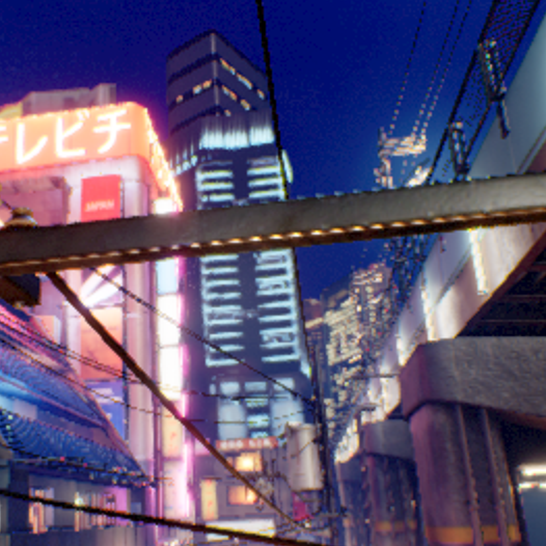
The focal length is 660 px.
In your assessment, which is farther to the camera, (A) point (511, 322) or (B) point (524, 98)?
(A) point (511, 322)

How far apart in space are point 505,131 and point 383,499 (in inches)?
813

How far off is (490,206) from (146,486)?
109 ft

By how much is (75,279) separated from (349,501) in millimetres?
25675

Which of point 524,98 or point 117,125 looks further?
point 117,125

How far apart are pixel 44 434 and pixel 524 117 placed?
17125 mm

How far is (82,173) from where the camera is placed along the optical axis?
4323 centimetres

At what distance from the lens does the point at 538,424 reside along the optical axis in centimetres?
1603

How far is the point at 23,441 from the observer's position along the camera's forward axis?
1848 cm

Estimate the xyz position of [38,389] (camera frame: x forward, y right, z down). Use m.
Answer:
(24.55, -9.15, 4.54)

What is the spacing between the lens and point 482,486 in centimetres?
1520

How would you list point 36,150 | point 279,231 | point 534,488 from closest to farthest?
1. point 279,231
2. point 36,150
3. point 534,488

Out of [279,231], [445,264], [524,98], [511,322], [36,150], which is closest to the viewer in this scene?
[279,231]

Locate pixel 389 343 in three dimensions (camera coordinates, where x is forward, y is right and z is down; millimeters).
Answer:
(25618, 4220, 2757)

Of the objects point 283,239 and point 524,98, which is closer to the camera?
point 283,239

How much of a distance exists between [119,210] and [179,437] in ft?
48.2

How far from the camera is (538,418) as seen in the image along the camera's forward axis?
15.4 meters

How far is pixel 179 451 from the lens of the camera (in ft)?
128

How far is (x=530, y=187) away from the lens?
148 centimetres

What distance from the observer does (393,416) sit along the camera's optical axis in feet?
98.3

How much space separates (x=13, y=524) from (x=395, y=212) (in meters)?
17.9

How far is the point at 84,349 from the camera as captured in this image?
127 ft

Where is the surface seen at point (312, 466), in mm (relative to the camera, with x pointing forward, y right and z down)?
(16734, 917, 4933)
